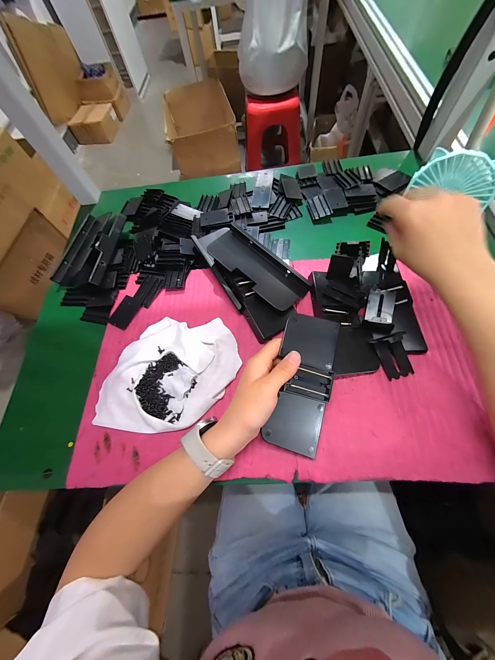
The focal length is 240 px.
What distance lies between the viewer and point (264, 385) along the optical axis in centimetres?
24.3

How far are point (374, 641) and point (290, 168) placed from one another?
0.677m

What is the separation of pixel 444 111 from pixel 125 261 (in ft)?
2.080

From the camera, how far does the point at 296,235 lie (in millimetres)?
441

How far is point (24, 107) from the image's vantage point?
377 mm

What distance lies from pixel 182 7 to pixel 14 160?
1.051m

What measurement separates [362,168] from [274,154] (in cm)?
162.9

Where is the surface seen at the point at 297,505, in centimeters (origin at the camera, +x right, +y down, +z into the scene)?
(10.3, 36.2, 48.6)

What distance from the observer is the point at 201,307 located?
1.288 feet

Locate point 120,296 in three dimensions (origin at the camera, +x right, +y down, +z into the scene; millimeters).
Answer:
(-223, -59, 416)

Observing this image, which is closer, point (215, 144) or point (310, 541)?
point (310, 541)

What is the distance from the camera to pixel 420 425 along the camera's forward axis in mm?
289

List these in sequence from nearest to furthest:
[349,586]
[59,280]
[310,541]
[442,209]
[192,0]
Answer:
[442,209]
[349,586]
[310,541]
[59,280]
[192,0]

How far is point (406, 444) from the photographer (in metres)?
0.283

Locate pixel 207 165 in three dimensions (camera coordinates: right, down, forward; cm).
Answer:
(-21.7, -88.9, 127.2)

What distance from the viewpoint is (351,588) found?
0.341 metres

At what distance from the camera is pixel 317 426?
281 mm

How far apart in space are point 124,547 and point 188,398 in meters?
0.164

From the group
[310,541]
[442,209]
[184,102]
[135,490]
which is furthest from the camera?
[184,102]

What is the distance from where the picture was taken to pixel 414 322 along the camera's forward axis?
32.7 centimetres

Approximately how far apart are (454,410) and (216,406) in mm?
301

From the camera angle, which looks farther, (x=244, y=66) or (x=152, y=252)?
(x=244, y=66)

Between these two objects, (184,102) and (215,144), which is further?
(184,102)
